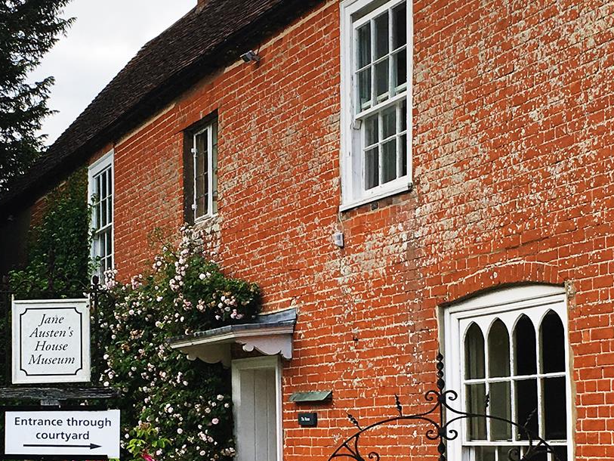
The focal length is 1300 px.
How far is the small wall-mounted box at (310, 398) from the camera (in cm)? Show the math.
Edge pixels: (288, 399), (332, 397)
Actual span ≈ 40.6 cm
Apparent span = √((332 - 288)² + (399 - 397)²) = 44 px
Distance = focal length × actual span / apparent span = 1300 × 40.6 / 44 = 1199.5 cm
